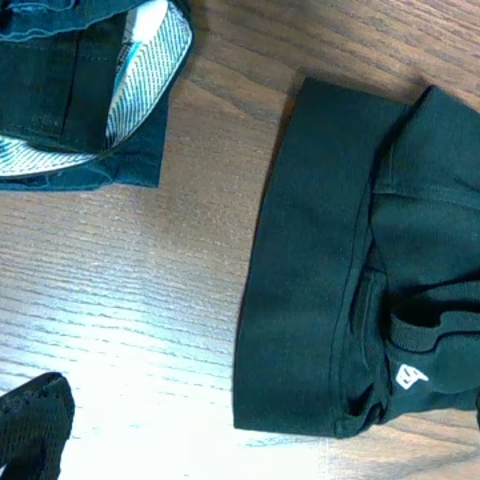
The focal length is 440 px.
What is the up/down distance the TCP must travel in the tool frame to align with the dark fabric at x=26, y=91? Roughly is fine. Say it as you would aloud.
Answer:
up by five centimetres
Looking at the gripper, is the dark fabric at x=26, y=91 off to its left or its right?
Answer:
left
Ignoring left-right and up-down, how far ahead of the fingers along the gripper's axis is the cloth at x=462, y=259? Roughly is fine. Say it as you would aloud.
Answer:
seventeen centimetres
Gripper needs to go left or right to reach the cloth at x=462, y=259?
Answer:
right
